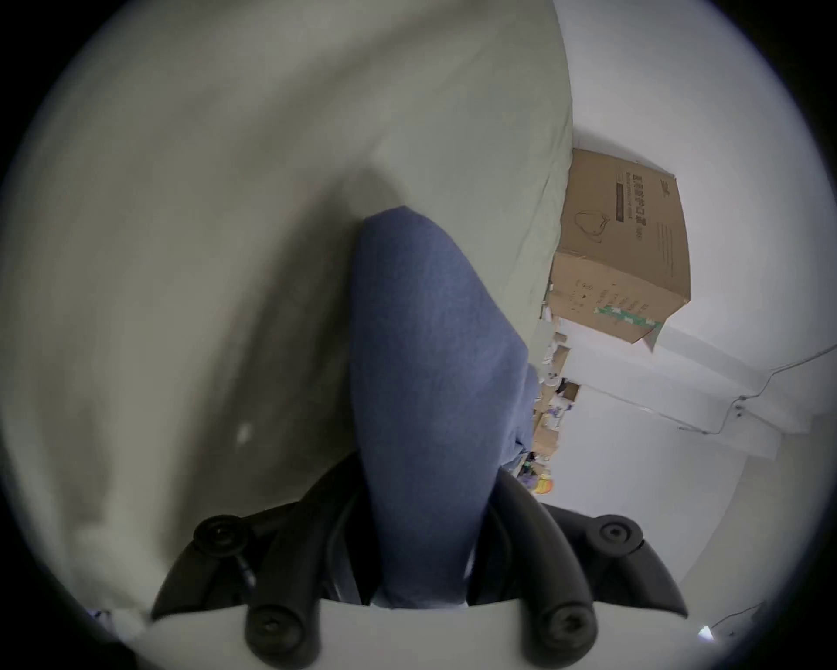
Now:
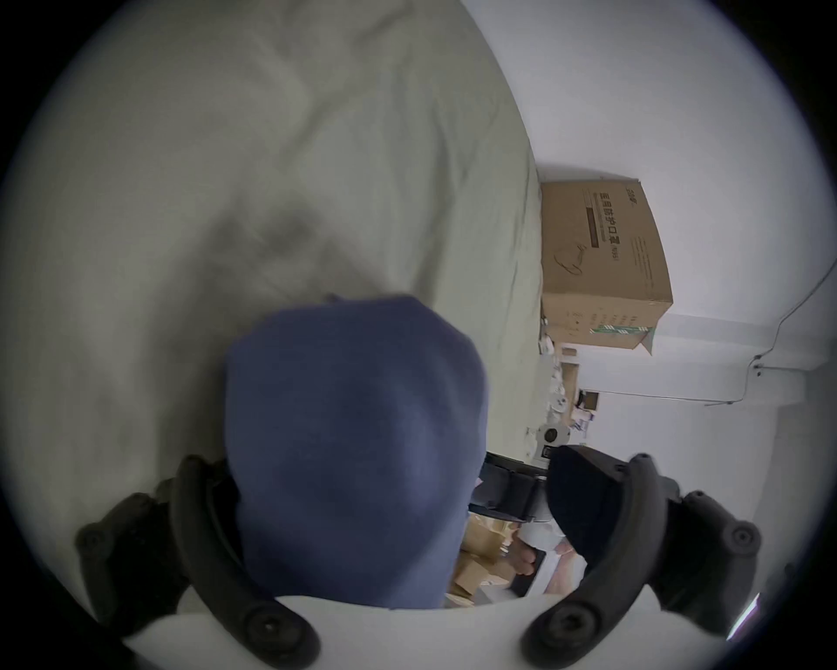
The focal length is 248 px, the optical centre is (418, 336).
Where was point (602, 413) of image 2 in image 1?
[579, 407]
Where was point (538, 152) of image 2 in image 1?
[578, 116]
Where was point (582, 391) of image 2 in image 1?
[565, 380]
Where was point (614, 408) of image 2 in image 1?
[592, 407]
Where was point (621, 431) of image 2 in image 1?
[594, 429]
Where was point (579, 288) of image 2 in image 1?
[596, 256]
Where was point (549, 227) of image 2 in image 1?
[574, 190]
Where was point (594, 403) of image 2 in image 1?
[574, 395]
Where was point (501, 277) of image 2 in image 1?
[534, 166]
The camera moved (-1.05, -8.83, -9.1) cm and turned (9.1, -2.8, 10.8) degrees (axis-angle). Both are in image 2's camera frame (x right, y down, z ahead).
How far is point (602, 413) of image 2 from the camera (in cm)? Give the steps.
Match in image 1: (579, 407)
Lens distortion: too large to triangulate
Depth ≈ 215.4 cm
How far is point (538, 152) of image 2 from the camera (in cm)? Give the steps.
Match in image 1: (578, 116)
Lens distortion: too large to triangulate
Depth ≈ 76.8 cm
